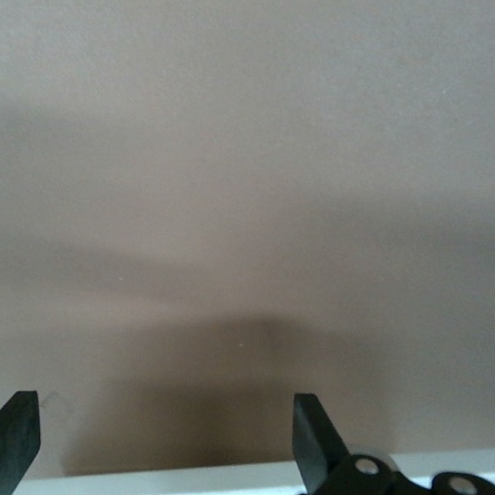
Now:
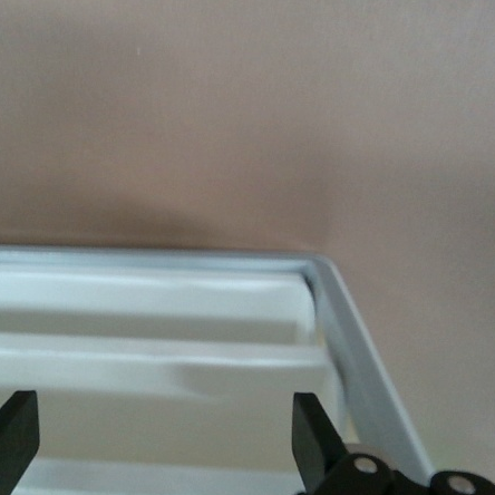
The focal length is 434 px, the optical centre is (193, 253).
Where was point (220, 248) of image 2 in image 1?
hidden
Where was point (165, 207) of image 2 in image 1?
[265, 441]
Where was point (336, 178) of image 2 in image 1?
[395, 411]
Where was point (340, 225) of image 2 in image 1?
[404, 442]
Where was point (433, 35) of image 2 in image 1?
[450, 319]
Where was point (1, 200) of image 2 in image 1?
[136, 446]
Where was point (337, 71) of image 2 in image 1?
[386, 346]
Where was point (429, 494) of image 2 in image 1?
on the gripper
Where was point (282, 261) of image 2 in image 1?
hidden
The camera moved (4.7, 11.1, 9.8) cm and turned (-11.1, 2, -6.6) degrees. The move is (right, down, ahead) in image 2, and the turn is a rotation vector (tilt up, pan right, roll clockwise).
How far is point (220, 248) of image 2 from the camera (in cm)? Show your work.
Same point in image 1: hidden, so can't triangulate
Depth by eye ≈ 27.1 cm
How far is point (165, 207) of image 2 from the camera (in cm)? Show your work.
Same point in image 1: (265, 441)
Lens distortion: small
Without the rotation = (265, 441) rotated by (11.1, -2, 6.6) degrees = (230, 353)
Parallax in y = 353 - 207 = 146 px
Pixels from centre = 353 - 253 = 100 px
Depth = (focal length × move down - pixels from centre × move ahead) / parallax = (434 × 11.1 - 100 × 9.8) / 146 = (4817.4 - 980) / 146 = 3837.4 / 146 = 26.3 cm
